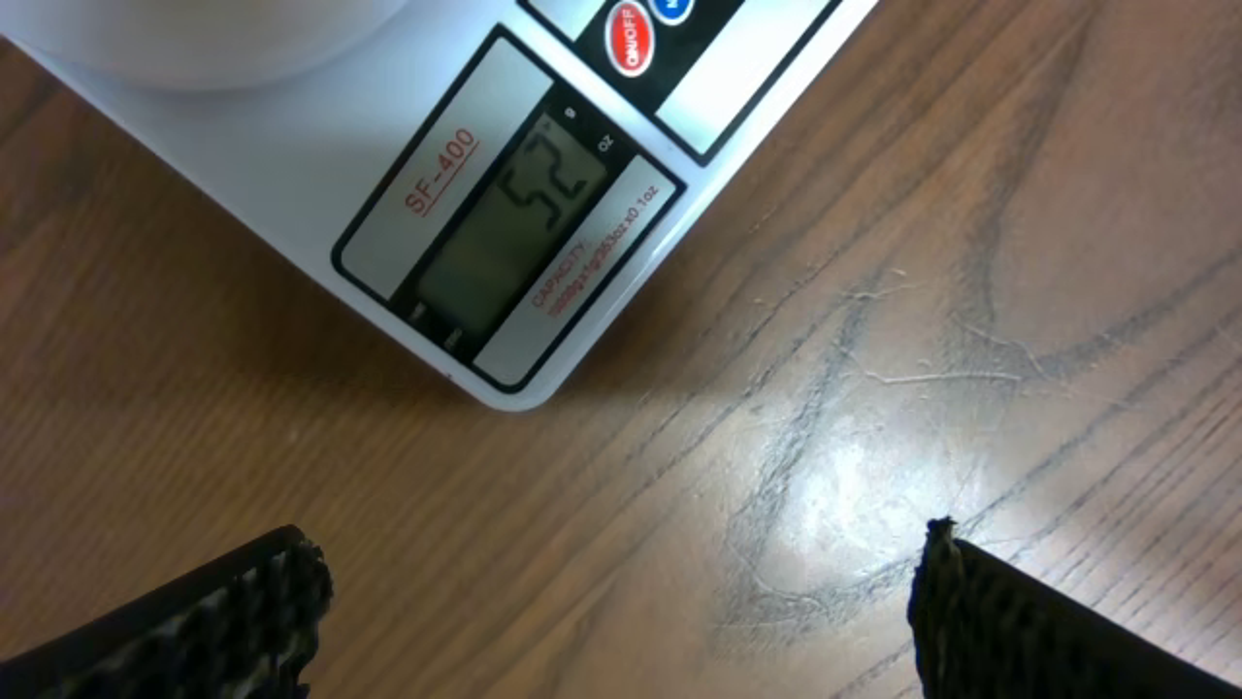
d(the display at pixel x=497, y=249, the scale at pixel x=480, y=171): 0.018 metres
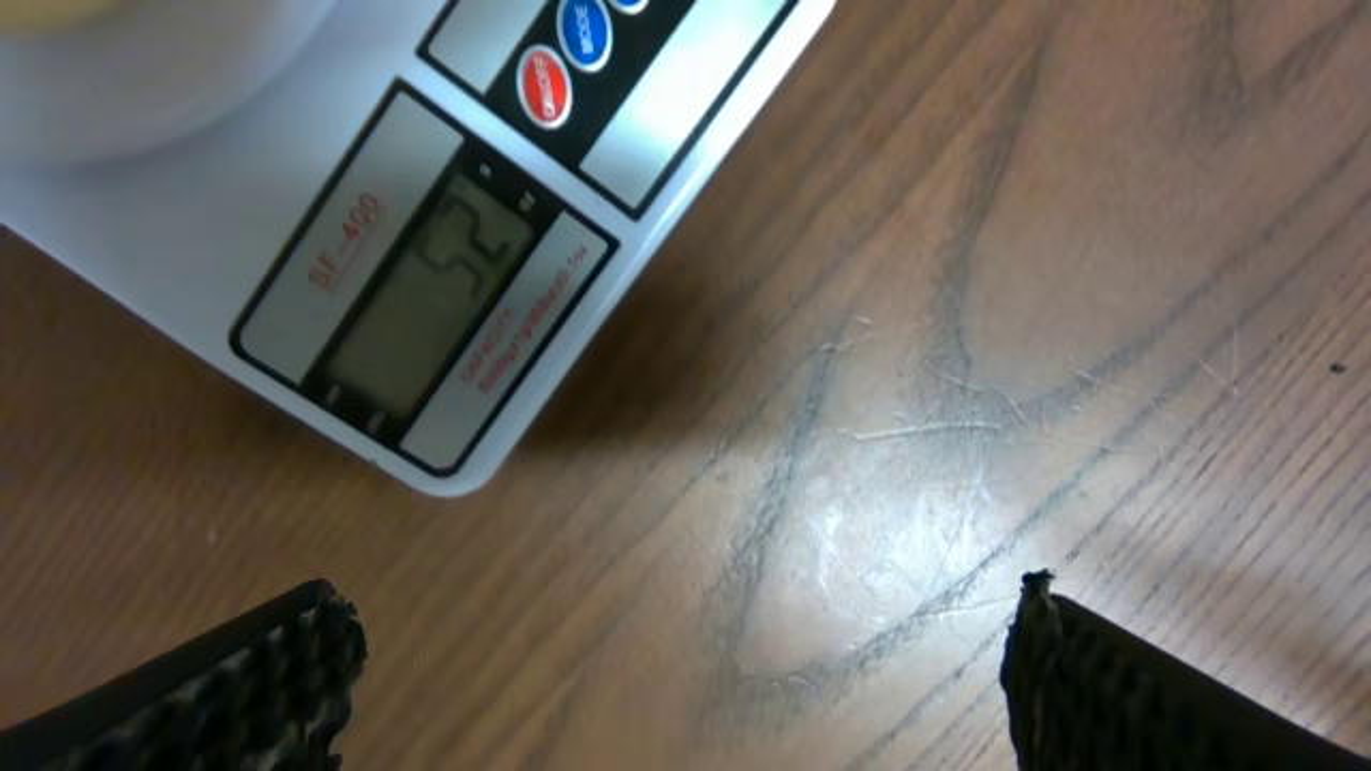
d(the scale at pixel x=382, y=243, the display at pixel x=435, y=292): 0.015 metres
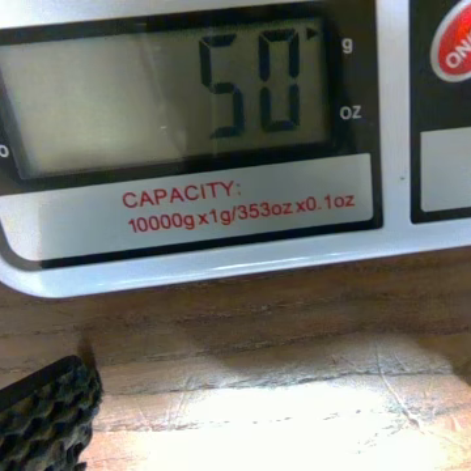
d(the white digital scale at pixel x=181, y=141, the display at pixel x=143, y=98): 0.009 metres
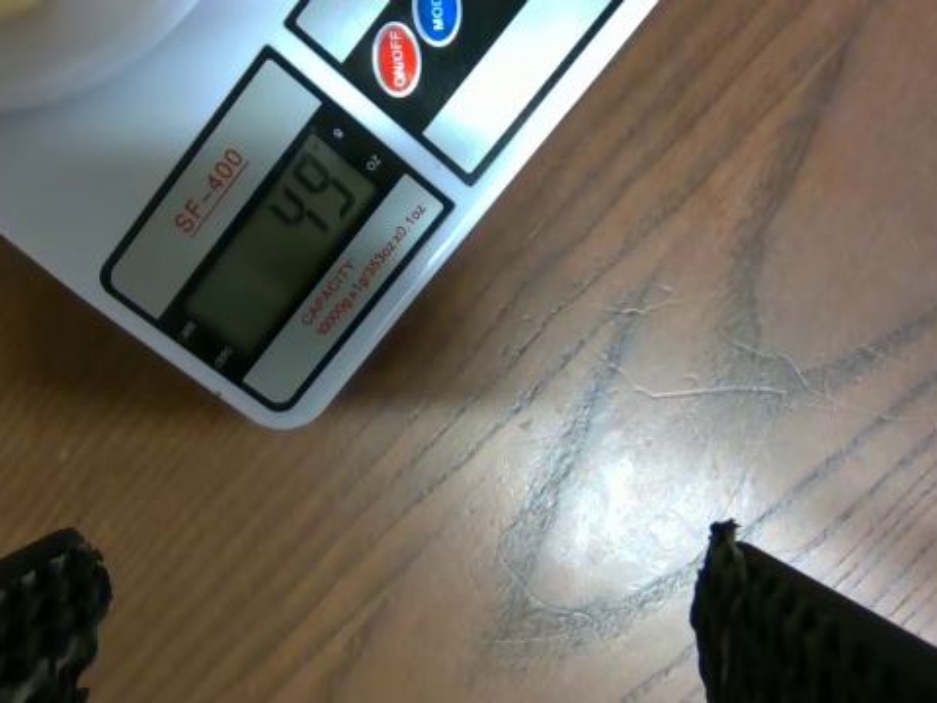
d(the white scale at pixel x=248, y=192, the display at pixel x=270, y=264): 0.017 metres
